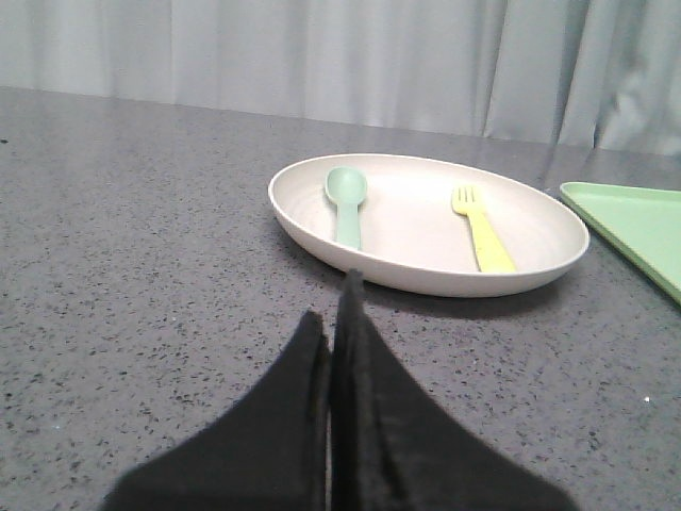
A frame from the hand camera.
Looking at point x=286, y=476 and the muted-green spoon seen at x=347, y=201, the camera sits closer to point x=286, y=476.
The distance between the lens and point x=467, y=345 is 274mm.
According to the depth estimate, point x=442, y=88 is 728mm from the camera.
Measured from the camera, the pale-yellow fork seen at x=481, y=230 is 388mm away.
